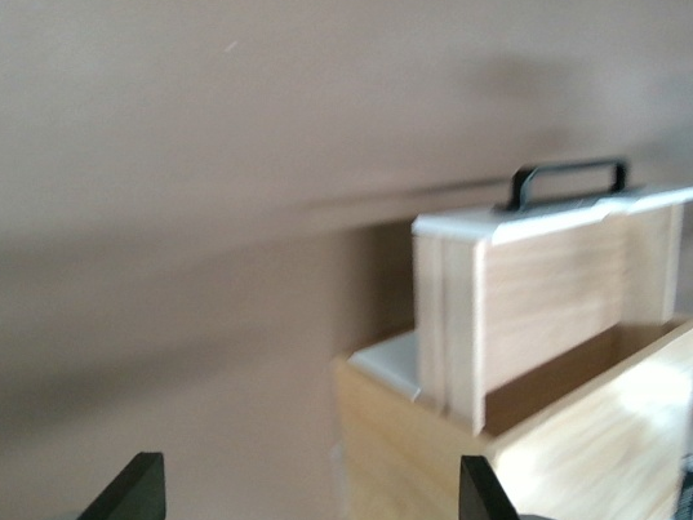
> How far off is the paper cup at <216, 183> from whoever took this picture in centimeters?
No paper cup in view, so I can't say.
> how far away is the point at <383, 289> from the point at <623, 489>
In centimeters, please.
31.0 cm
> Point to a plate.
I don't see any plate in this image.
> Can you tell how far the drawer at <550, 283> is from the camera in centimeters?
53.2 cm
